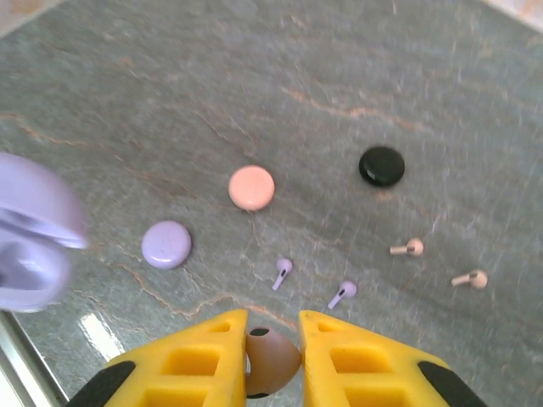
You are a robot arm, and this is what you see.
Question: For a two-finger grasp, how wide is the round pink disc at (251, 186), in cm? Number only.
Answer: 4.8

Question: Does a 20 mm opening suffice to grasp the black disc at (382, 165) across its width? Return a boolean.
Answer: False

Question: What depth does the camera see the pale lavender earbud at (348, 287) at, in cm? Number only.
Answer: 31.8

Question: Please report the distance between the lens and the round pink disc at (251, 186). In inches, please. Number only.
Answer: 13.8

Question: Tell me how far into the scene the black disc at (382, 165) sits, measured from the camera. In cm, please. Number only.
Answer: 35.7

